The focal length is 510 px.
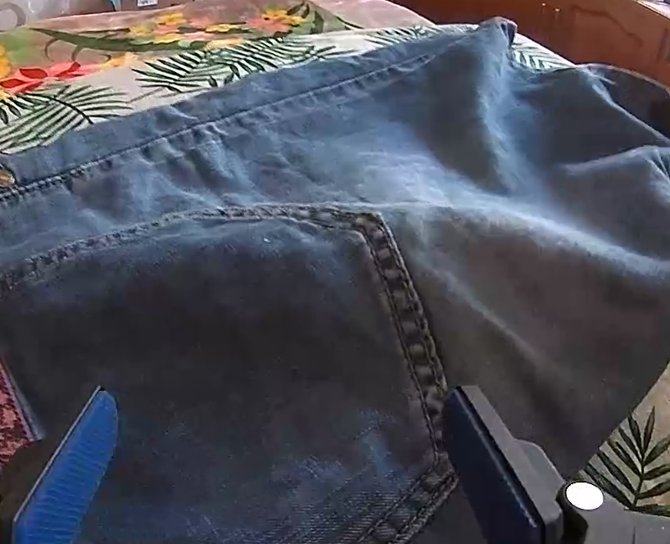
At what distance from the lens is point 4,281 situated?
14.4 centimetres

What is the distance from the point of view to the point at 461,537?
120 mm

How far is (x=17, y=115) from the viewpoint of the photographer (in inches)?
11.43

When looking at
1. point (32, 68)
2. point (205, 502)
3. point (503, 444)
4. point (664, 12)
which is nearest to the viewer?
point (503, 444)

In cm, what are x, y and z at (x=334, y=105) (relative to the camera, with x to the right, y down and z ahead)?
(0.1, -9.3, 27.5)

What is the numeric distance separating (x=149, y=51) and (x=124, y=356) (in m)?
1.059

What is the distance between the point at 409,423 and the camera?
131mm

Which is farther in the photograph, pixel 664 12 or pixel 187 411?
pixel 664 12

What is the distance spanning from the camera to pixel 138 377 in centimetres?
13.2

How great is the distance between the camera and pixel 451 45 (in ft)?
1.058

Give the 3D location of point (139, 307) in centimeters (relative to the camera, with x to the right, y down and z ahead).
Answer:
(-5.7, 1.1, 14.1)

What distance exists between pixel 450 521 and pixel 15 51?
125.3cm

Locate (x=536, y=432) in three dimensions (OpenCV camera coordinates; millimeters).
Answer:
(59, 46, 134)

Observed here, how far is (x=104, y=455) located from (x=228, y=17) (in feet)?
4.277

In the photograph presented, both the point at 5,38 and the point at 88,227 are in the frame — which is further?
the point at 5,38

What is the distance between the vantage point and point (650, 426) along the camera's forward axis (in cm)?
16.8

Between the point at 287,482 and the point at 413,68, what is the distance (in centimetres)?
27.0

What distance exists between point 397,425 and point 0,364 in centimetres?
11.8

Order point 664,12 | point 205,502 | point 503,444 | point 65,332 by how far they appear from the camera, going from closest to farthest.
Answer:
point 503,444
point 205,502
point 65,332
point 664,12

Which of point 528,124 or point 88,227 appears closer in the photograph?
point 88,227

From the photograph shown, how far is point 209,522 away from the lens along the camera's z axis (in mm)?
110

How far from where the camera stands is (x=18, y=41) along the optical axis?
37.59 inches

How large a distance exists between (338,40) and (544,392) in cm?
35.4
